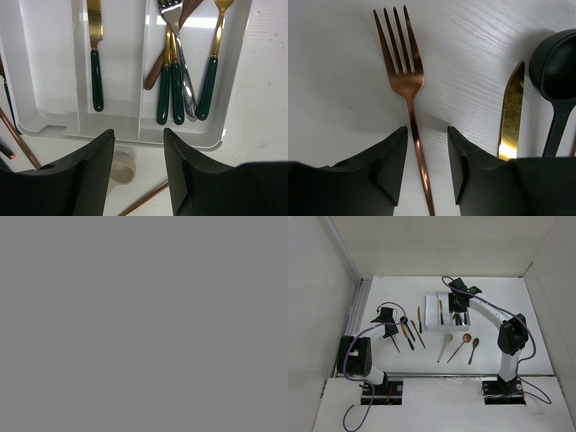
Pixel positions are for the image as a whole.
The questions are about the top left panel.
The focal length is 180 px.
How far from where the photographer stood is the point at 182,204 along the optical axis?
75 mm

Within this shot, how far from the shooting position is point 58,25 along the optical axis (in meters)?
0.220

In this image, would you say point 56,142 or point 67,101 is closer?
point 67,101

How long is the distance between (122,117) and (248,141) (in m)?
0.190

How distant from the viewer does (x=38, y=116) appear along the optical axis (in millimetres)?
263

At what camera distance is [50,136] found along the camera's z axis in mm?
237

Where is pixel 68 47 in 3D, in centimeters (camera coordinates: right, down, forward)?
(-9.9, -8.0, 22.9)

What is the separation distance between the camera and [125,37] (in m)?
0.220

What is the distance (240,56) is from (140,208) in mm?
300

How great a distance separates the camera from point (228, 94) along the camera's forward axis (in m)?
0.205

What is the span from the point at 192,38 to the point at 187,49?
0.014 metres

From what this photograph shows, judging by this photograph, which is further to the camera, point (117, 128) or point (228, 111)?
point (117, 128)

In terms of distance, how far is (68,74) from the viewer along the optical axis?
0.242 meters

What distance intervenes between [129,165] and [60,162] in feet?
0.630

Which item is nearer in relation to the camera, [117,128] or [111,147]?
[111,147]

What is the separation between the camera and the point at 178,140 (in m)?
0.113

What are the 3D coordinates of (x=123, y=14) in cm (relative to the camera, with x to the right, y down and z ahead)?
(-2.6, -11.3, 21.1)
